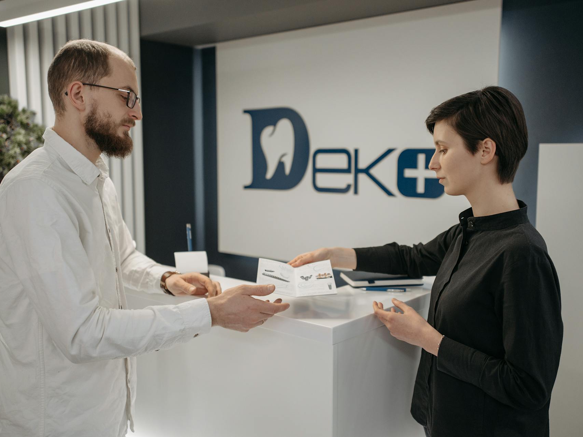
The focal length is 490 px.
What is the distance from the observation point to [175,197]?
5.26 meters

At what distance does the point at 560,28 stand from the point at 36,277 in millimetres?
3380

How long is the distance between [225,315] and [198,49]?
14.6ft

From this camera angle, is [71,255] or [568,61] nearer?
[71,255]

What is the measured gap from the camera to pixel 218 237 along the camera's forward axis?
5498 mm

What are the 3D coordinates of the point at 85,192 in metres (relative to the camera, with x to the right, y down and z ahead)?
(-0.65, -0.08, 1.53)

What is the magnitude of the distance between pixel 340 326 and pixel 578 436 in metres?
1.85

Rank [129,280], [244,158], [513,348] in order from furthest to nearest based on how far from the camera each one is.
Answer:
[244,158] > [129,280] > [513,348]

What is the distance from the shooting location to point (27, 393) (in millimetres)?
1474

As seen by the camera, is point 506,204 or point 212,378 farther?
point 212,378

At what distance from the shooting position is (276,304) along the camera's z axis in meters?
1.58

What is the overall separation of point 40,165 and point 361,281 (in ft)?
4.11

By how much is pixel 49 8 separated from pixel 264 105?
252cm

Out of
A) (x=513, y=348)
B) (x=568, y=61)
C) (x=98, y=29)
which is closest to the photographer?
(x=513, y=348)

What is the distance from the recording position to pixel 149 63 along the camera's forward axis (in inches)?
190

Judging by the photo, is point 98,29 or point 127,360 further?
point 98,29

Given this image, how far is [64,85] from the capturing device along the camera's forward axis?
1.54m

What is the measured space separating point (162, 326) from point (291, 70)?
12.1ft

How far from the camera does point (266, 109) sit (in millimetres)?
4869

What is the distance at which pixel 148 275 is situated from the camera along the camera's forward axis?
200 centimetres

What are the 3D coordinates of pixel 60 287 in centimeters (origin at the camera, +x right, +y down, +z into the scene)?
(-62, 19, 132)

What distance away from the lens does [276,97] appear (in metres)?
4.80

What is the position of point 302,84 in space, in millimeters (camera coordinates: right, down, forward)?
(100, -1258, 4593)
